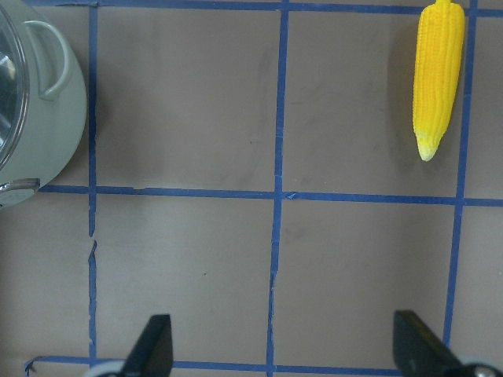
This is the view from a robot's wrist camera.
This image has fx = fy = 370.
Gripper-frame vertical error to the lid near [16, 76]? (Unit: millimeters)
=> 144 mm up
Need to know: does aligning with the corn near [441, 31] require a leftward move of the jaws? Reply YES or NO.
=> NO
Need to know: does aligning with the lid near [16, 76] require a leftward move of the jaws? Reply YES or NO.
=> YES
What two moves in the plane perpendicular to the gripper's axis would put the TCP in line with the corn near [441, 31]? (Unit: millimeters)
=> 201 mm right and 211 mm up
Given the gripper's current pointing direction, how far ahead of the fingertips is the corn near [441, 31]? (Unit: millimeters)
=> 282 mm
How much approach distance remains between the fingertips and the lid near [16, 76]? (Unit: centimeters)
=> 19.0 cm
